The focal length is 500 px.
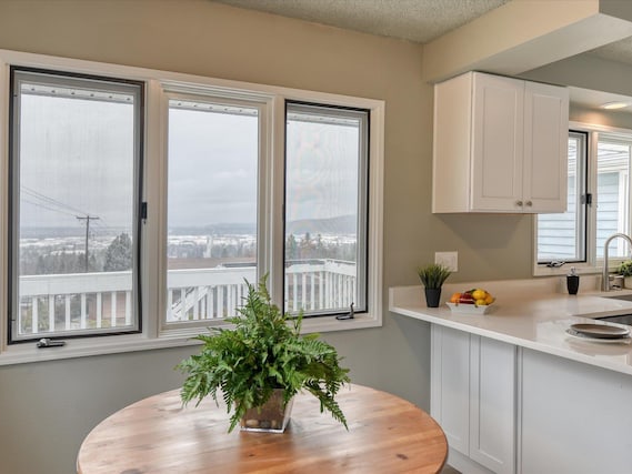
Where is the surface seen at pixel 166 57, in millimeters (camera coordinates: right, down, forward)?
(-696, -835, 2341)

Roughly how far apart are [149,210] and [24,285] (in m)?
0.60

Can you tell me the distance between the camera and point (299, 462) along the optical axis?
121 cm

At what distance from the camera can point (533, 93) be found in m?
2.87

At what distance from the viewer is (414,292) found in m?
2.96

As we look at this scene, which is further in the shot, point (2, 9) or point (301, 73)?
point (301, 73)

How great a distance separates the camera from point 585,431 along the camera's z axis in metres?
2.09

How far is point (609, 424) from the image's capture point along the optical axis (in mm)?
2001

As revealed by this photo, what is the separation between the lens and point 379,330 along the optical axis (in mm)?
2868

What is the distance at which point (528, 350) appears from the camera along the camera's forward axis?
7.72 ft

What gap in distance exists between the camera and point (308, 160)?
2750 millimetres

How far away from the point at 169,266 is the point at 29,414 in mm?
834

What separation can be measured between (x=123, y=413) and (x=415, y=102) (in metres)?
2.28

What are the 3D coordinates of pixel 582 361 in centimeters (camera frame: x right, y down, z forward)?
(98, 46, 184)

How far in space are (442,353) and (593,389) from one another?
36.5 inches

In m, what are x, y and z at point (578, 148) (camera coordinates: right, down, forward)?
(1.92, -0.65, 3.67)

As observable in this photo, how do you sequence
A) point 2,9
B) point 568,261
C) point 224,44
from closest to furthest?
point 2,9 → point 224,44 → point 568,261

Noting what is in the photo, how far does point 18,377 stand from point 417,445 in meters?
1.68

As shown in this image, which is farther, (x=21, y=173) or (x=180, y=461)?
(x=21, y=173)

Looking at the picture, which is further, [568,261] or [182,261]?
[568,261]

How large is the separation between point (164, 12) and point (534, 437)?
8.50 ft

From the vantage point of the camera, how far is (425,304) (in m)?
2.95

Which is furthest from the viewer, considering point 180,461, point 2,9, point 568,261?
point 568,261
